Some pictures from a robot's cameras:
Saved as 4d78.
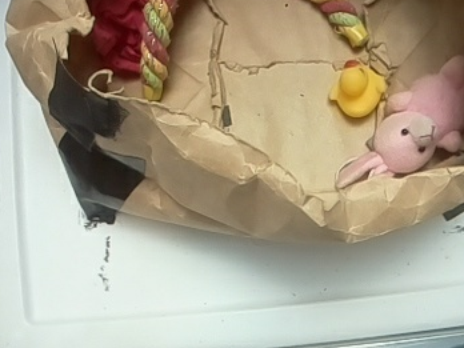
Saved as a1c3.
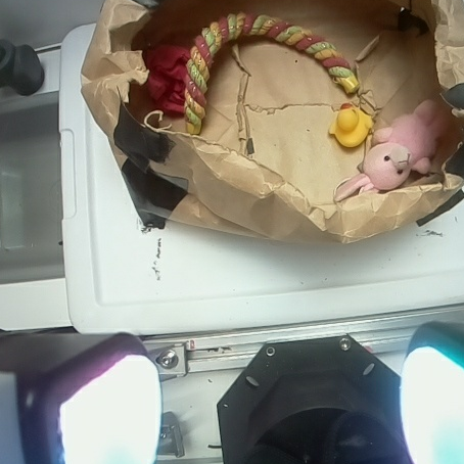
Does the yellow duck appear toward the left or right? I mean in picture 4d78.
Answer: Right.
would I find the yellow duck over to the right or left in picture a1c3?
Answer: Right.
